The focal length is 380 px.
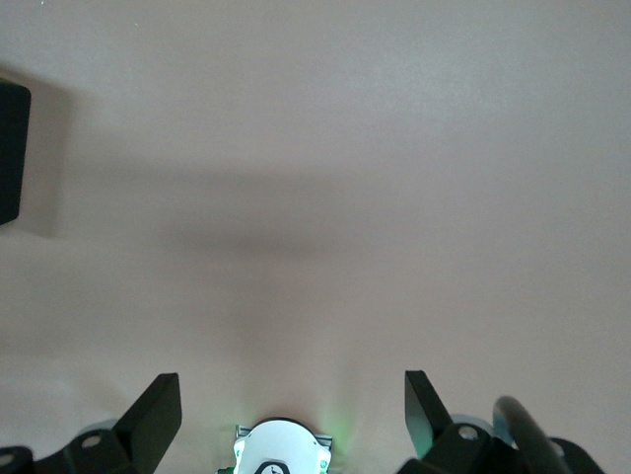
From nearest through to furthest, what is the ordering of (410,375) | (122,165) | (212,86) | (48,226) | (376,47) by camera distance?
1. (410,375)
2. (376,47)
3. (212,86)
4. (122,165)
5. (48,226)

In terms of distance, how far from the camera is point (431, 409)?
4.67 inches

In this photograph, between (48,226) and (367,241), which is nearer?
(367,241)

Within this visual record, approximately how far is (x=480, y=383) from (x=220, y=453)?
0.526 meters

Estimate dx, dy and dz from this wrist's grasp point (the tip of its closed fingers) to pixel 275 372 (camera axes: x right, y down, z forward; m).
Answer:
(-0.067, 0.186, 0.535)

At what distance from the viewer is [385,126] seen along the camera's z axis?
560 millimetres

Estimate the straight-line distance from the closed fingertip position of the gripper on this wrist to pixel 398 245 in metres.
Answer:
0.469

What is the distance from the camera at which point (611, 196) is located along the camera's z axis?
0.558 meters

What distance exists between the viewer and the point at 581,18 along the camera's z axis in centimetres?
49.9

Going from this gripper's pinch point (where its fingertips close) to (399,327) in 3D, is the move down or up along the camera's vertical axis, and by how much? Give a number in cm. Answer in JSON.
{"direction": "down", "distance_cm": 9.1}

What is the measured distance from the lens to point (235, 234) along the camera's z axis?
63.0 centimetres

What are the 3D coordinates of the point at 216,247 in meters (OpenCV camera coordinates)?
(-0.170, 0.015, 0.639)

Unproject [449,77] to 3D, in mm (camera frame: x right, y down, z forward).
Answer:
(184, -226, 533)

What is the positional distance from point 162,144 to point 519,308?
63.2cm

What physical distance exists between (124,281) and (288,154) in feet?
1.224

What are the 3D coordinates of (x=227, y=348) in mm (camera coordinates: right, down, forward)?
(-165, 199, 693)

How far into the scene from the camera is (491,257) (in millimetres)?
601

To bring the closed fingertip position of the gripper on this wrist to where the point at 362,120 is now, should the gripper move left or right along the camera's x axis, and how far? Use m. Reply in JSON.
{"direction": "right", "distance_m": 0.076}

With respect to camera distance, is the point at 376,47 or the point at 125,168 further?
the point at 125,168

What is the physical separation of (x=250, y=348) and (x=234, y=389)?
0.100 meters

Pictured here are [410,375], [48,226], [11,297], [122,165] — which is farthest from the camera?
[11,297]

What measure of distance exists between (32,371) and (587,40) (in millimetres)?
1095

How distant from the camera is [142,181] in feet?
2.026

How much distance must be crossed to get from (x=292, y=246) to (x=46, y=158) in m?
0.429

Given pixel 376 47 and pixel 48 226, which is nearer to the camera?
pixel 376 47

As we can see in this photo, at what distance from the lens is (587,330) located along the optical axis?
62.0cm

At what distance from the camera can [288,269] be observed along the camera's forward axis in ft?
2.094
